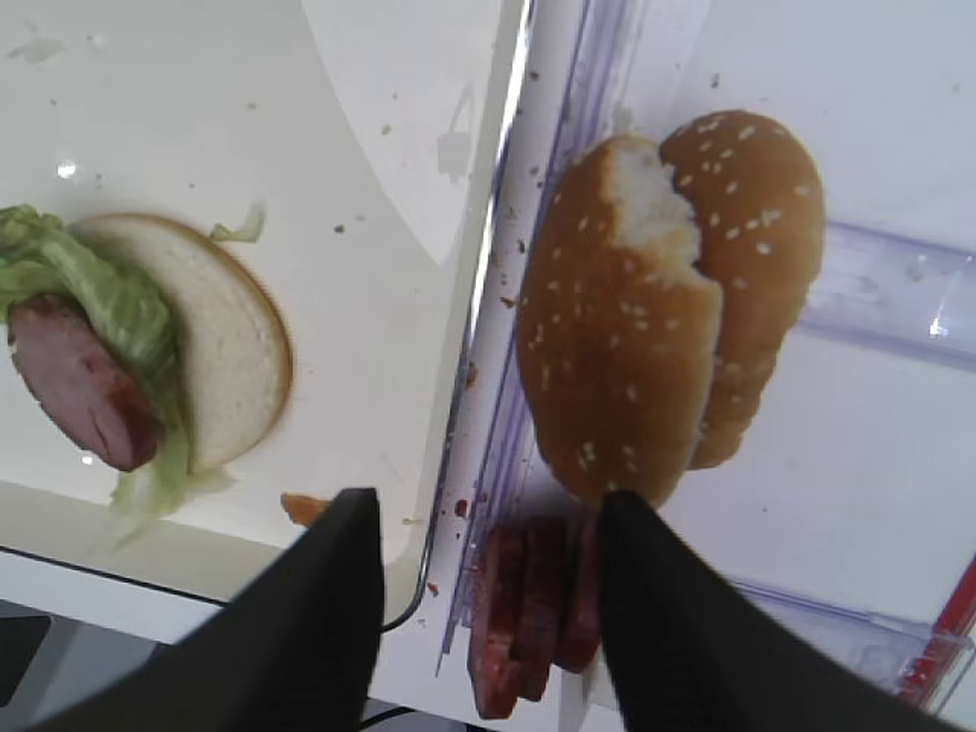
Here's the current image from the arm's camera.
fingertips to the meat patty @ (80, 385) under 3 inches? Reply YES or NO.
NO.
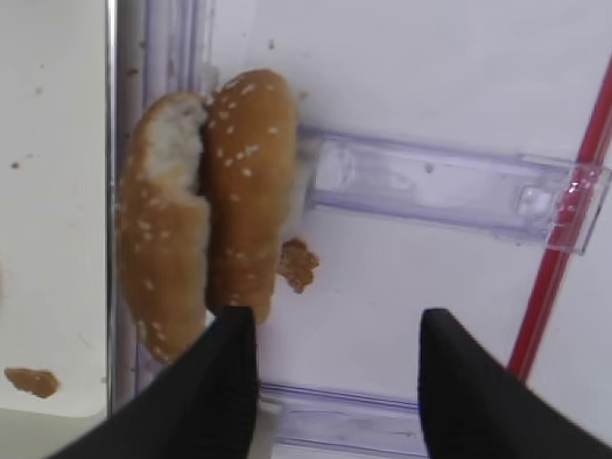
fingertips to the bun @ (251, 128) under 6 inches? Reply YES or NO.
YES.
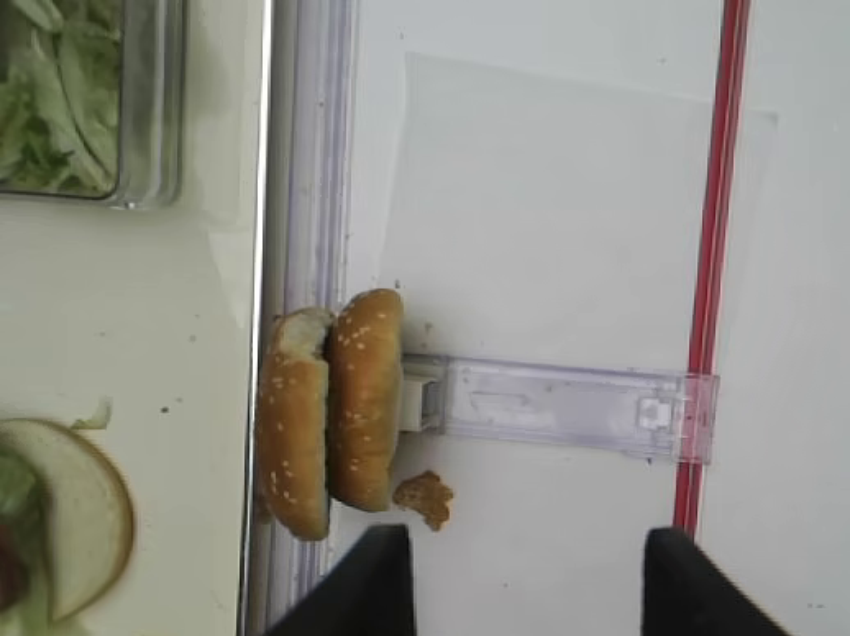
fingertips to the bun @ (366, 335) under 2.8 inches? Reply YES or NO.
NO.
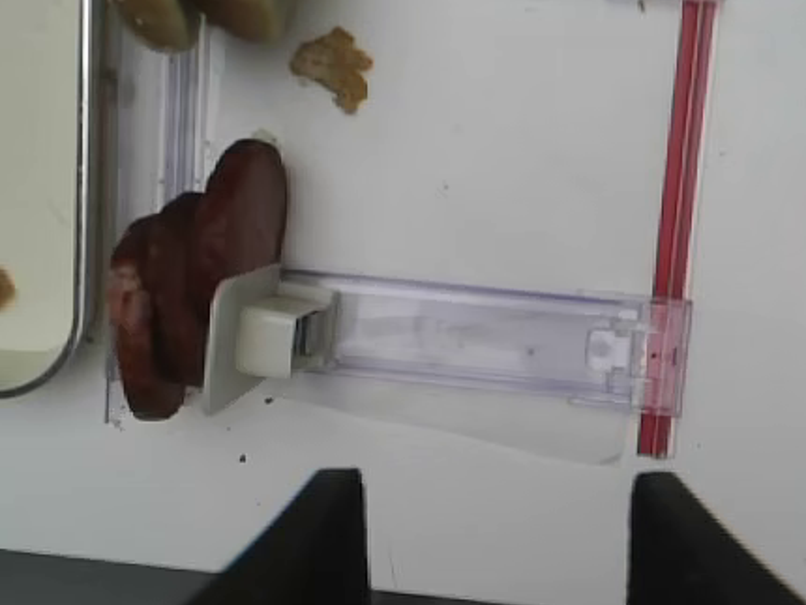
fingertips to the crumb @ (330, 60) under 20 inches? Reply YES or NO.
YES.
